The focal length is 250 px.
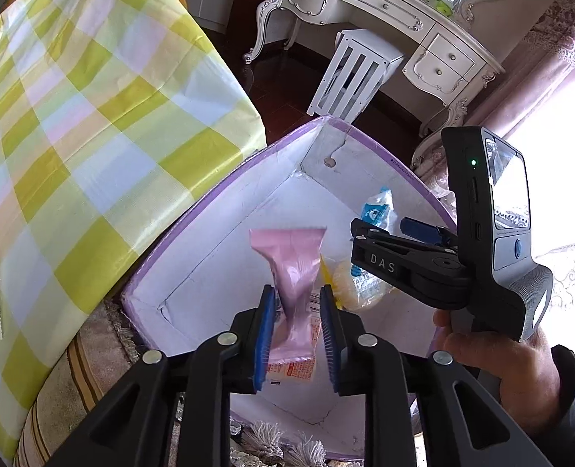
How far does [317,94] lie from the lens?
40.94 inches

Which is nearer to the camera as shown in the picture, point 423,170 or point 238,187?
point 238,187

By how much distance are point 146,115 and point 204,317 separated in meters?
0.22

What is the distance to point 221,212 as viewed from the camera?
9.35 inches

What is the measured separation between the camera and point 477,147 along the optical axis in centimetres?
8.9

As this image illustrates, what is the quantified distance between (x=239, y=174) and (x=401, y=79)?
161.1 centimetres

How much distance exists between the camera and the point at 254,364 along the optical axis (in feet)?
0.22

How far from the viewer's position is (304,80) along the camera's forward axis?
1328 millimetres

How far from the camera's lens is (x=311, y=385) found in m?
0.25

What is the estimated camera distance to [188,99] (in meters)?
0.19

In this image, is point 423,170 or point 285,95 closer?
point 423,170

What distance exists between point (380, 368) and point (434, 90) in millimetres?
1240

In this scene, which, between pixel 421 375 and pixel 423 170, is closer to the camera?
pixel 421 375

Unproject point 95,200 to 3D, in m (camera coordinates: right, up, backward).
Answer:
(-0.139, 0.024, -0.137)

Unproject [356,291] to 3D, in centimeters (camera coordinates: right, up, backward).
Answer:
(8.3, -6.9, -28.2)

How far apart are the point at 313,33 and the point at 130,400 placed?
6.250 feet

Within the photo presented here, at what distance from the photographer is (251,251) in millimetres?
304
